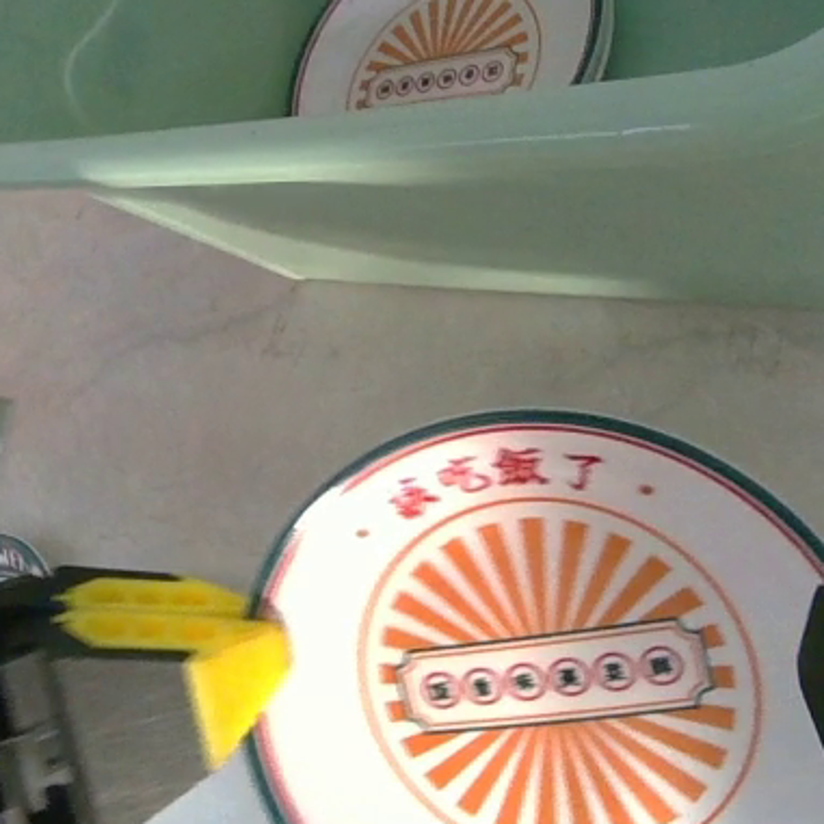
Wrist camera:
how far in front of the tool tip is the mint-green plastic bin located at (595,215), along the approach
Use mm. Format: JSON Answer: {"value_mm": 159}
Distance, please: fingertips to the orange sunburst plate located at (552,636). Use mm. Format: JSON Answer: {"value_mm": 166}
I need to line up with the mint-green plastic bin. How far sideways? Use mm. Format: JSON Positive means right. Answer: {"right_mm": 62}
